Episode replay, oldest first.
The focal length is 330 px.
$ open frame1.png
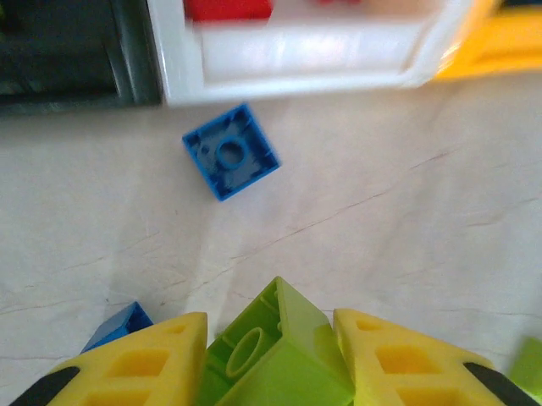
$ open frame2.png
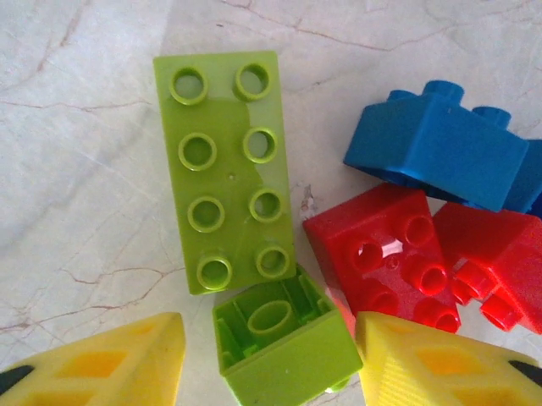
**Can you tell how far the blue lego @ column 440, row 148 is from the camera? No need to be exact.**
0.08 metres

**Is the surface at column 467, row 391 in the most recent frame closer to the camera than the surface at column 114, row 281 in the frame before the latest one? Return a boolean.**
True

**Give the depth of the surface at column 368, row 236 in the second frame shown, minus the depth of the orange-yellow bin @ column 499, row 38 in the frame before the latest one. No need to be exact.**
-0.06 metres

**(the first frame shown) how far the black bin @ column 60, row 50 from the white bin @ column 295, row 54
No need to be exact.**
0.08 metres

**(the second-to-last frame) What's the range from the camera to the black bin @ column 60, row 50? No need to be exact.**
0.11 metres

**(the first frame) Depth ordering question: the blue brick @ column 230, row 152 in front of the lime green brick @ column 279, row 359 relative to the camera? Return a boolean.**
False

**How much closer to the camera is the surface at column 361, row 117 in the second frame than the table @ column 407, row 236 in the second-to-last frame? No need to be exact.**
0.09 metres

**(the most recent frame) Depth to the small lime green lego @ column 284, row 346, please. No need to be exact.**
0.08 metres

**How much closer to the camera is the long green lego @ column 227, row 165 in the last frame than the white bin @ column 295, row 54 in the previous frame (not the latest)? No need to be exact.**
0.04 metres

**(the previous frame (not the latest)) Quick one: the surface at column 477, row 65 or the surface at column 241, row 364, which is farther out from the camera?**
The surface at column 477, row 65

